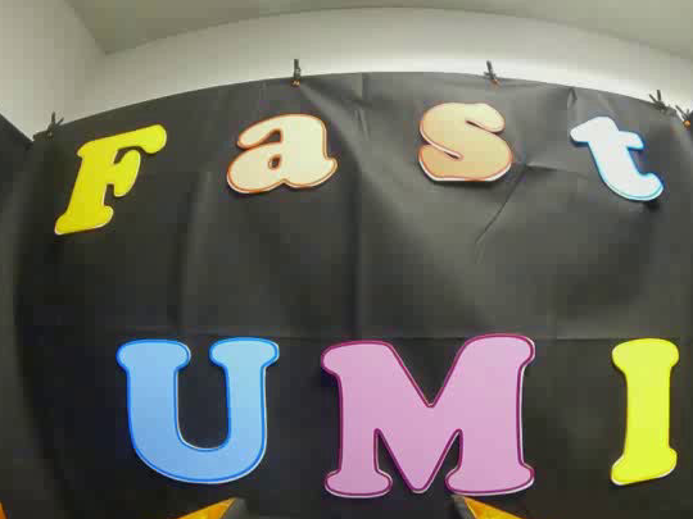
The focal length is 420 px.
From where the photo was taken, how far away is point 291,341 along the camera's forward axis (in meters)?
0.70

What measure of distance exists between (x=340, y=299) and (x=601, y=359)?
1.632 feet

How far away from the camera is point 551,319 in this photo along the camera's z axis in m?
0.67

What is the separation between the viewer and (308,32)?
4.424ft

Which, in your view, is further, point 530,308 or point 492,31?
point 492,31

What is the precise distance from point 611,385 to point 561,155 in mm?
586

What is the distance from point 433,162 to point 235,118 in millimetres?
492

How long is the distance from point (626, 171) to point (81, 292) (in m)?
1.31

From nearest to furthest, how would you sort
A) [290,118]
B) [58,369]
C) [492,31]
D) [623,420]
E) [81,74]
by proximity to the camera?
[623,420] → [58,369] → [290,118] → [81,74] → [492,31]

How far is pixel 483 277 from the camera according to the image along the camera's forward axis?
714 mm

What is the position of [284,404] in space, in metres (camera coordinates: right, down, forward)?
(-0.109, 0.281, 0.661)

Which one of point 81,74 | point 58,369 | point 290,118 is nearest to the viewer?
point 58,369

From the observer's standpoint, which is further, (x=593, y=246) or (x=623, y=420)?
(x=593, y=246)

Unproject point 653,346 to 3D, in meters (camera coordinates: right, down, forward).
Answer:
(0.596, 0.160, 0.613)

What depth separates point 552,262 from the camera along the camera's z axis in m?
0.72

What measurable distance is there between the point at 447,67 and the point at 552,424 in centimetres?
122.2

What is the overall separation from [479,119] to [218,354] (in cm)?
82.9

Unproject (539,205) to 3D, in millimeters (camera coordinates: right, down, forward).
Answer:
(395, -139, 778)

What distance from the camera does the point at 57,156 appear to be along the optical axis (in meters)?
0.89

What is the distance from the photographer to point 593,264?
0.71m

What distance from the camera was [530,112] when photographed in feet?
3.00

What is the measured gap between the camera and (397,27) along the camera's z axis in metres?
1.34

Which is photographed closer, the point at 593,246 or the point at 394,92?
the point at 593,246
